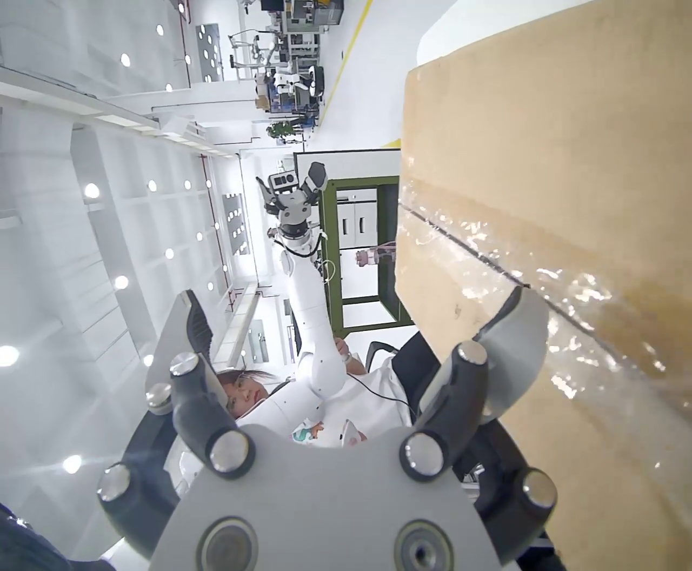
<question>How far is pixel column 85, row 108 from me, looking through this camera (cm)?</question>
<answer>Approx. 360.3 cm.</answer>
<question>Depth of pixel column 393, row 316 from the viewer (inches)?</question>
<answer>Approx. 47.5 in.</answer>
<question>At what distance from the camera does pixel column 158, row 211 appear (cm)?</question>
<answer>Approx. 543.9 cm.</answer>
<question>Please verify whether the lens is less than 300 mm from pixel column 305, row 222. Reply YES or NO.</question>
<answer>NO.</answer>
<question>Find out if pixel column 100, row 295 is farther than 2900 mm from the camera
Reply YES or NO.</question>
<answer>YES.</answer>
